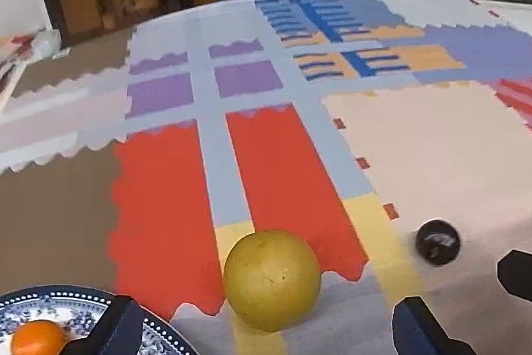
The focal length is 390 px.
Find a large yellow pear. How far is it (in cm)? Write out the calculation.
Location: (273, 276)
Opposite edges: (268, 230), (277, 330)
Span in pixels = sqrt((277 - 268)^2 + (330 - 230)^2) = 100 px
Real span: about 4.8 cm
Distance from the camera = focal length * real span / span in pixels = 390 * 4.8 / 100 = 18.7 cm
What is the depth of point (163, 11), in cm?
111.9
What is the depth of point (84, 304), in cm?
19.8
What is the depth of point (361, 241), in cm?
23.5
